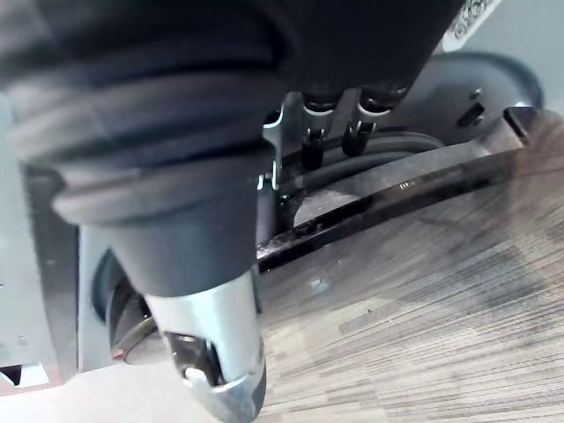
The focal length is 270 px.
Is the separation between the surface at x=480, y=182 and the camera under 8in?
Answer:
yes
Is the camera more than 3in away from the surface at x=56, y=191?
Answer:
yes
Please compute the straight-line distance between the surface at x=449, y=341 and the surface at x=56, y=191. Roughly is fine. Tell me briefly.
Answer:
Estimated: 7in.
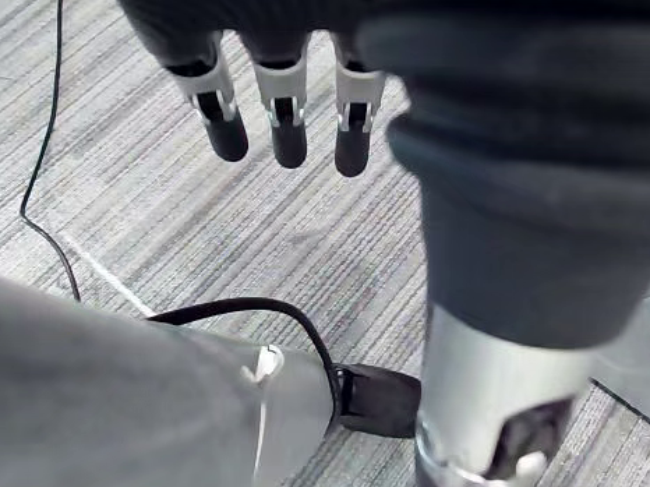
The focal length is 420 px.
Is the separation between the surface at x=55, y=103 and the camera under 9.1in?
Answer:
no
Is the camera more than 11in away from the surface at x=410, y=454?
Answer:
yes
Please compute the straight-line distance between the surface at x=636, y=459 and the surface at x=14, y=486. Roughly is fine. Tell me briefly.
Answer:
Estimated: 22in.
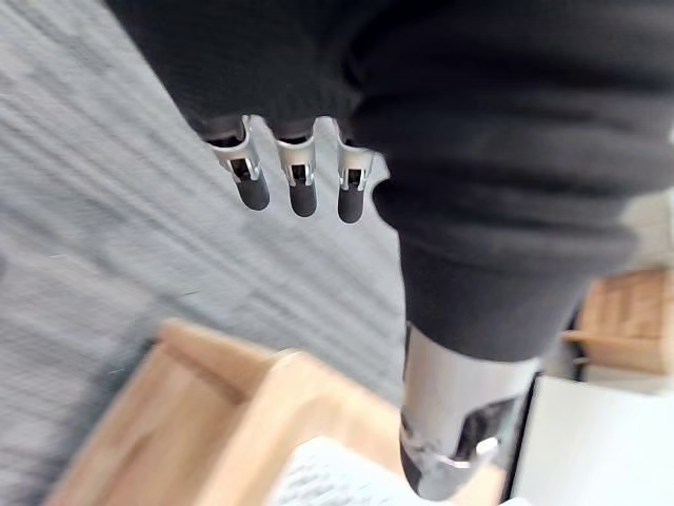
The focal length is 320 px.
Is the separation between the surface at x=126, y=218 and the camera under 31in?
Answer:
yes
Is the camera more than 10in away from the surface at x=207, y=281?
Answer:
yes
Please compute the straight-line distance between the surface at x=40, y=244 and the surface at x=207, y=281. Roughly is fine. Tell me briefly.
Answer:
Estimated: 9in.
